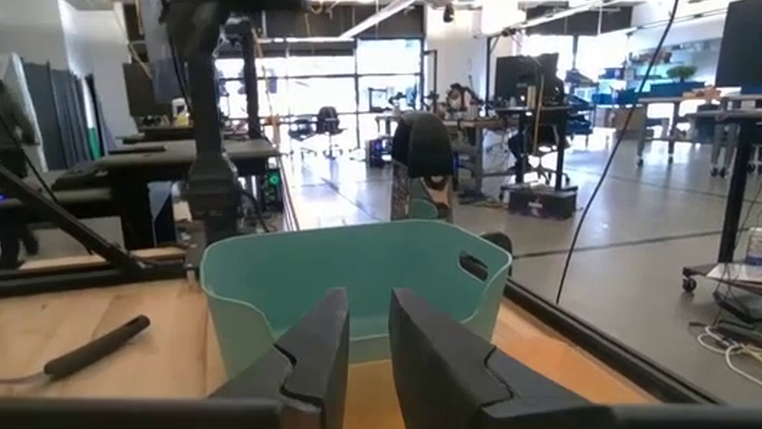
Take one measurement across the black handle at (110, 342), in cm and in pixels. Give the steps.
True span: about 12.2 cm
Edges: (47, 374), (149, 323)
Span in pixels = sqrt((149 - 47)^2 + (374 - 323)^2) = 114 px
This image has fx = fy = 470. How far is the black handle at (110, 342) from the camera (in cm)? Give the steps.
Depth = focal length * true span / span in pixels = 470 * 12.2 / 114 = 50.3 cm
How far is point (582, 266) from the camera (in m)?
2.950
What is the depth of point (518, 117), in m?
4.481
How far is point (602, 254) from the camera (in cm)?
312.8
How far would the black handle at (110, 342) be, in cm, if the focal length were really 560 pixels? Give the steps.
Depth = focal length * true span / span in pixels = 560 * 12.2 / 114 = 59.9 cm
